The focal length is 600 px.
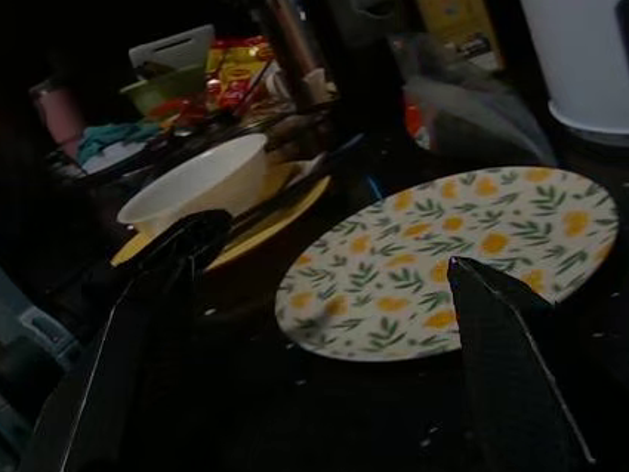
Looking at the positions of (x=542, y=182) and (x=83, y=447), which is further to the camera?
(x=542, y=182)

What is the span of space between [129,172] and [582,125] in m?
0.833

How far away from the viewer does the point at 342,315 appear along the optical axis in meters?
0.345

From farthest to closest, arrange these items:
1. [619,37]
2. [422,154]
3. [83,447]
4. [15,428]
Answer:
[422,154] → [619,37] → [15,428] → [83,447]

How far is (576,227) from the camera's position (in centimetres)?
32.1

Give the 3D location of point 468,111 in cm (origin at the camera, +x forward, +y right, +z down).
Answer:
(41.8, 10.6, -8.7)

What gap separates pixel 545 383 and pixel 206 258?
23.3 centimetres

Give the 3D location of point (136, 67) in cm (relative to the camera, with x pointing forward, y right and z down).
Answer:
(121.2, -37.1, -35.4)

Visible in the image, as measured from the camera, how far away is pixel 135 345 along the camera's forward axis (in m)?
0.079

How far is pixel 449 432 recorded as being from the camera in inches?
9.56

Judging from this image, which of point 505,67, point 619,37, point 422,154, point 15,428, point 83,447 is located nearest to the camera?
point 83,447

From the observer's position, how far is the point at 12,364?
0.240 m

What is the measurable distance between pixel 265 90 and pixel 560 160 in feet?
2.003

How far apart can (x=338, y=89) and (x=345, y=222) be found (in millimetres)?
251

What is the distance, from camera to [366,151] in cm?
59.4

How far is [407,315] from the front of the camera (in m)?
0.319

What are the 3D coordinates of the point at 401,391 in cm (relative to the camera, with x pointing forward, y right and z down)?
(27.5, 3.8, 6.8)

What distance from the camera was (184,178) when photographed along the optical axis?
0.617 meters

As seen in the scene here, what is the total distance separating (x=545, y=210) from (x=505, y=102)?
0.112 metres

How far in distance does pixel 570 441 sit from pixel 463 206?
336 millimetres

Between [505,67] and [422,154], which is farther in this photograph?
[505,67]

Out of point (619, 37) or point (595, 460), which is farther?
point (619, 37)

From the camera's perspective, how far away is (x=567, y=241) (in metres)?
0.315
